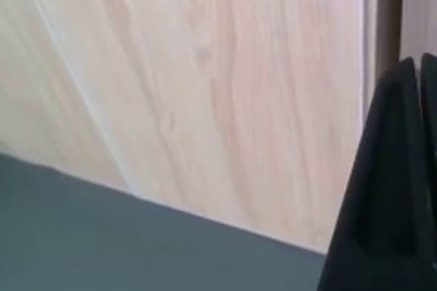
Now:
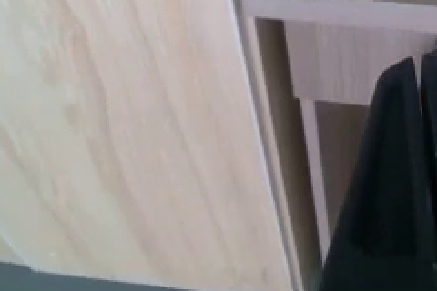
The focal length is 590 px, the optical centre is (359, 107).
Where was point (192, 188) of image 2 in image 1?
[291, 137]
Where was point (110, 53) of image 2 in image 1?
[248, 5]
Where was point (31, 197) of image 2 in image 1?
[150, 128]
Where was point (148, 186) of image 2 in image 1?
[253, 130]
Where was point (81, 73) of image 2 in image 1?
[219, 20]
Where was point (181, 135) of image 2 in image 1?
[292, 86]
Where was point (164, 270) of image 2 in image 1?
[249, 213]
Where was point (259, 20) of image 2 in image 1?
out of view
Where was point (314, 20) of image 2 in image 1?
out of view
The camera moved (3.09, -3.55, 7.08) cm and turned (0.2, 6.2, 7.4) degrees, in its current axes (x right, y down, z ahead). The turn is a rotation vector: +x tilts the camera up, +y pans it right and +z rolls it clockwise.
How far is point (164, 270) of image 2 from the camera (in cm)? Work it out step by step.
Same point in image 1: (249, 213)
Lens distortion: small
Without the rotation = (249, 213) rotated by (-0.2, -6.2, -7.4) degrees = (197, 236)
Disparity in y = 236 - 270 = -34 px
Pixels from centre = 236 - 107 = 129 px
Depth = (focal length · move down - pixels from centre · move ahead) / disparity = (590 · (-3.55) - 129 · 7.08) / (-34) = (-2094.5 - 913.32) / (-34) = -3007.82 / (-34) = 88.5 cm
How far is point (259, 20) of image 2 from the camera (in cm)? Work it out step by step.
Same point in image 1: out of view, so can't triangulate
Estimated depth ≈ 50.8 cm
